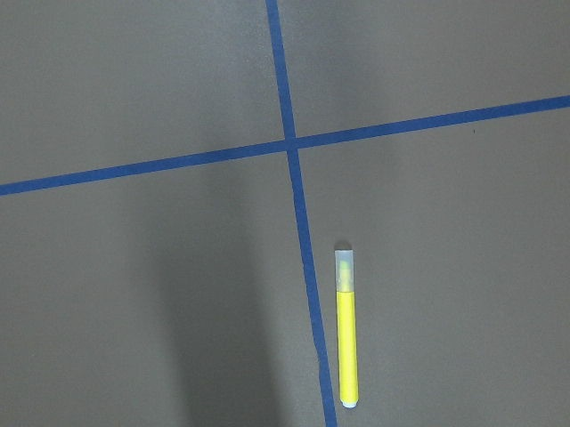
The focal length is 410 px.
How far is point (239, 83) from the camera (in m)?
0.373
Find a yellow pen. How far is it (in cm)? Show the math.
Location: (348, 325)
Edge pixels: (343, 247), (349, 407)
Span in pixels = √((349 - 343)² + (407 - 247)²) = 160 px
Actual span ≈ 14.0 cm
Distance = focal length · actual span / span in pixels = 410 · 14.0 / 160 = 35.9 cm
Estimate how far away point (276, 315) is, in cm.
36.9
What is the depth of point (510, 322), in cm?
35.7
